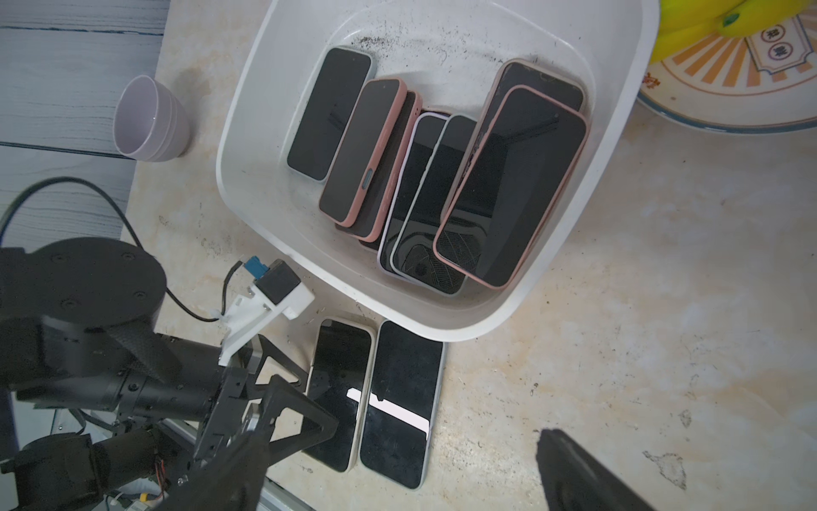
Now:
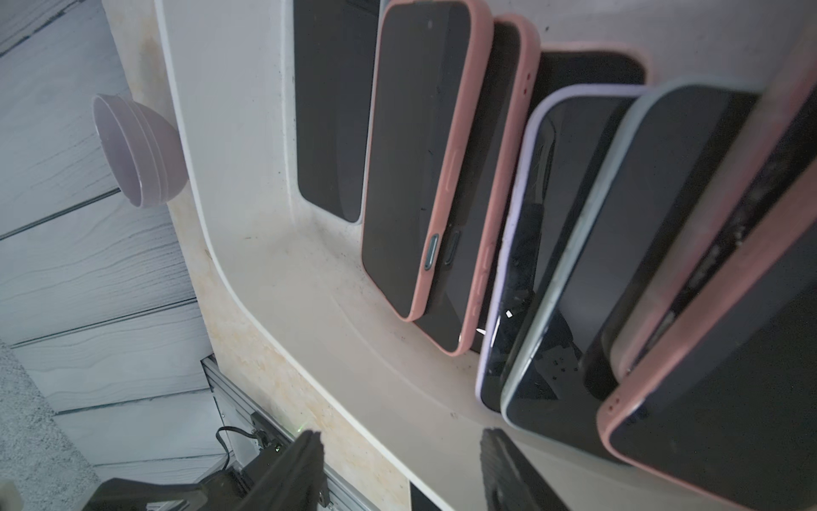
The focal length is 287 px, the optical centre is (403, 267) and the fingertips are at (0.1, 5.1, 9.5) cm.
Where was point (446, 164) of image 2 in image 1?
[381, 135]
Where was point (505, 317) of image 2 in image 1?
[395, 207]
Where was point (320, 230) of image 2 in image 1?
[291, 191]
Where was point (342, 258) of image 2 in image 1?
[303, 209]
